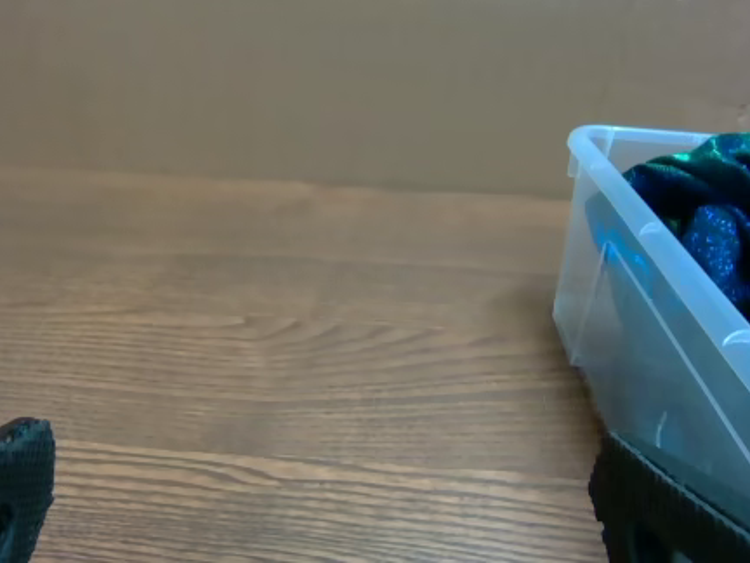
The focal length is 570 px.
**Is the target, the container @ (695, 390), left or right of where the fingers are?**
right

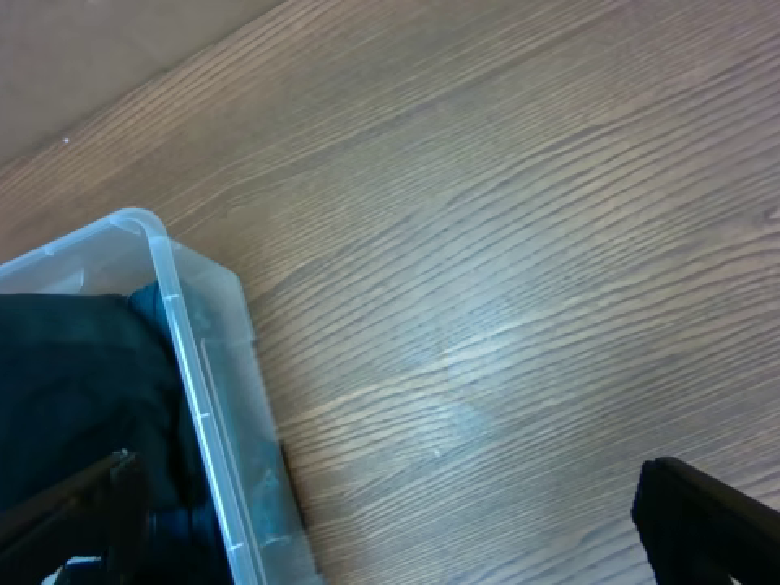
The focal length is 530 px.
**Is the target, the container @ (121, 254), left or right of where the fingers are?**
left

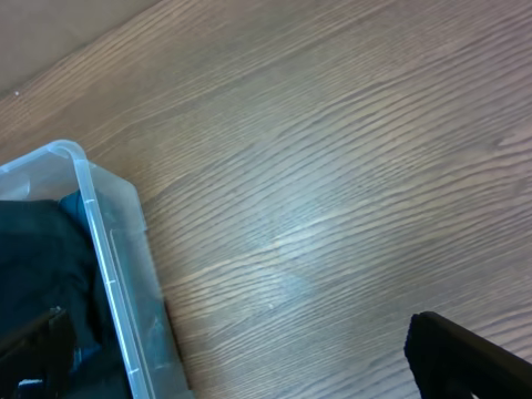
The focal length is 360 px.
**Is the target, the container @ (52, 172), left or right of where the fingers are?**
left

